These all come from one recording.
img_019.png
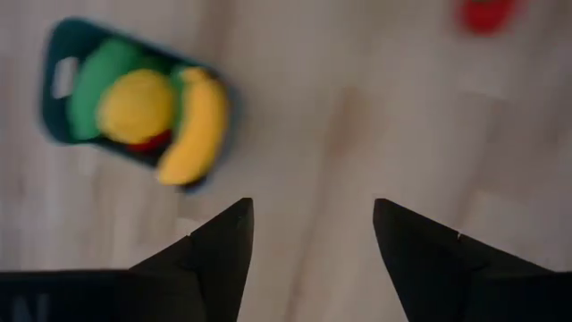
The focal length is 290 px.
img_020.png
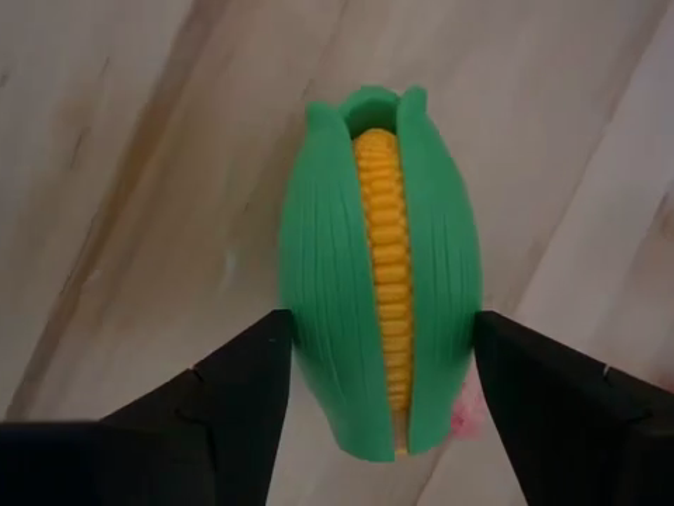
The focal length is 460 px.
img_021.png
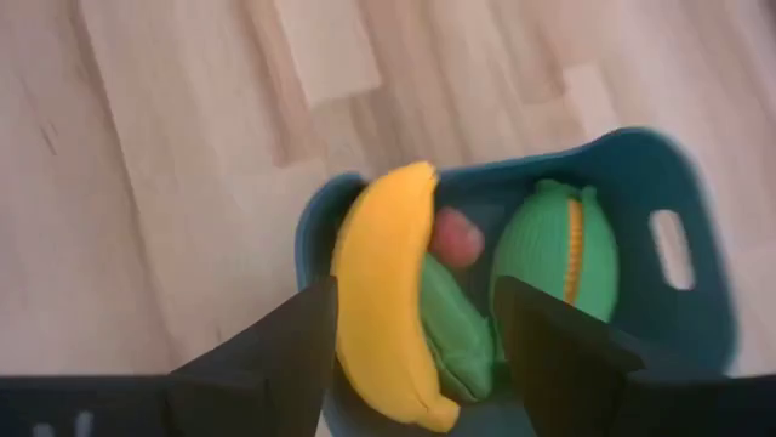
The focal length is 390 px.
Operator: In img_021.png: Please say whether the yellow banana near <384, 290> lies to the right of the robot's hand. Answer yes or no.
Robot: no
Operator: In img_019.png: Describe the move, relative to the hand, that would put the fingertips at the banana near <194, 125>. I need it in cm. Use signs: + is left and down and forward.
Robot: (7.9, -0.9, 11.0)
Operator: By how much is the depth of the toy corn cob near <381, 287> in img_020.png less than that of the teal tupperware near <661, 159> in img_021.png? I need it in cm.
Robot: 6.8
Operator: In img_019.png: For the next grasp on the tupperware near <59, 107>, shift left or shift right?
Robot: left
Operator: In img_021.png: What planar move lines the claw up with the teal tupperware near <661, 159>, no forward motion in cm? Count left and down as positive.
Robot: (-10.7, -2.2)
